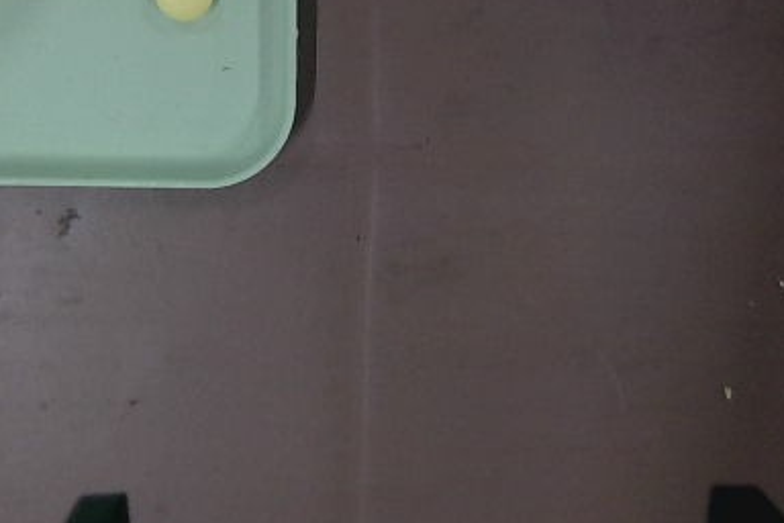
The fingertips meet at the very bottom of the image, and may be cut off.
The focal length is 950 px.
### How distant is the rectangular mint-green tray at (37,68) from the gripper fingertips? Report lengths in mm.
roughly 255 millimeters

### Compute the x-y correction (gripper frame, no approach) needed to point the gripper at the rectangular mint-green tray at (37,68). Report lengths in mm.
130 millimeters to the left, 76 millimeters up

